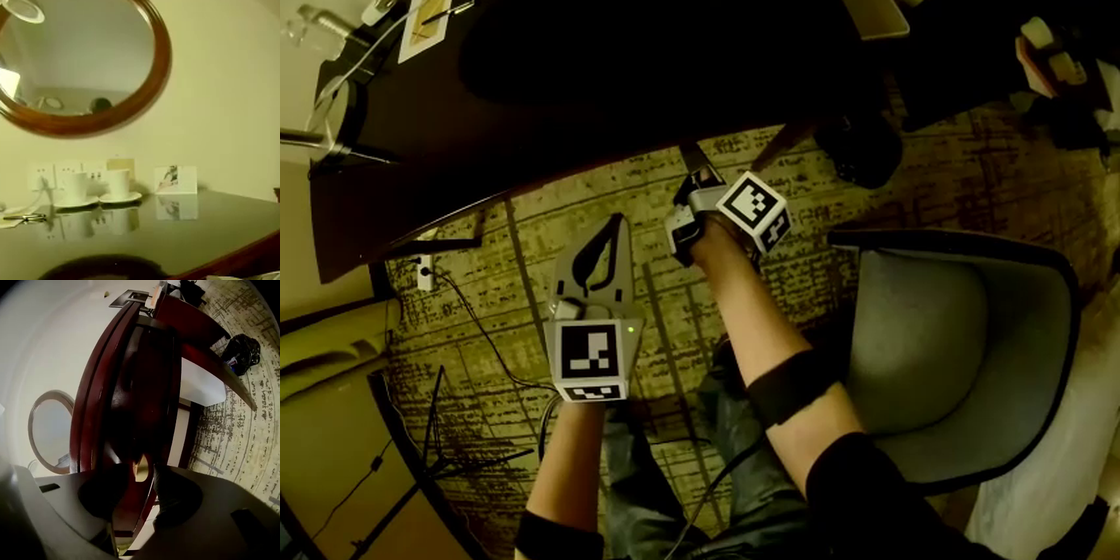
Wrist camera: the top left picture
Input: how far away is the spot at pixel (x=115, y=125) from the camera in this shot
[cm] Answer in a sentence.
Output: The distance between the lens and the spot at pixel (x=115, y=125) is 74.9 centimeters.
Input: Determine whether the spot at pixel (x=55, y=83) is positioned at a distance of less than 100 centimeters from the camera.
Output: Yep
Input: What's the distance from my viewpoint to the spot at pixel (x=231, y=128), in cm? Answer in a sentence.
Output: Along the camera's viewing axis, the spot at pixel (x=231, y=128) is 90.9 centimeters out.
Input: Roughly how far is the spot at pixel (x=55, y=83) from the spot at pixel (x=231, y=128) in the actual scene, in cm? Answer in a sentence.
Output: The actual distance between the spot at pixel (x=55, y=83) and the spot at pixel (x=231, y=128) is close to 84.7 centimeters.
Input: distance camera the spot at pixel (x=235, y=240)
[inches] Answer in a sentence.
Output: The spot at pixel (x=235, y=240) has a depth from the camera of 8.3 inches.
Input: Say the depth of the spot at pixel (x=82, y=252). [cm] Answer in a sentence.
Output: The spot at pixel (x=82, y=252) sits 24.4 centimeters from the camera.
